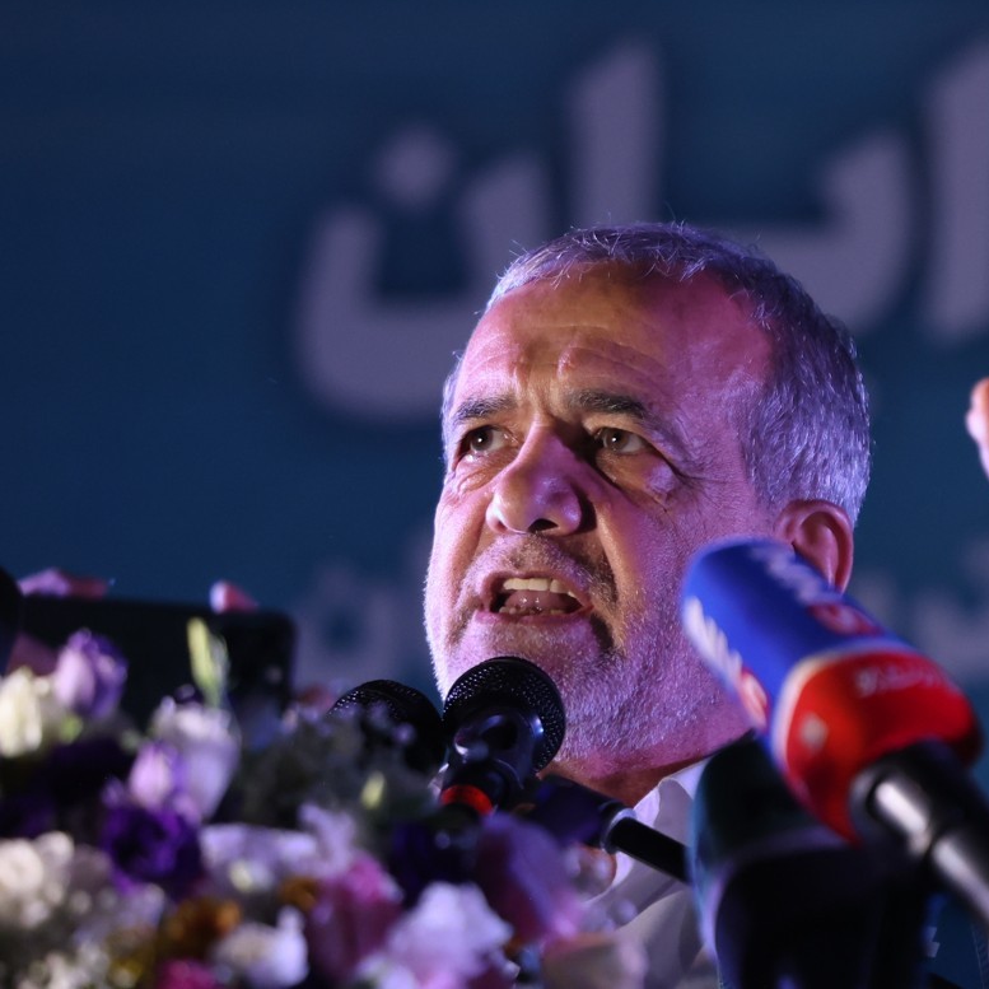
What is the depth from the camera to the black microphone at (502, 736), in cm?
429.2
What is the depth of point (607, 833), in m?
4.286
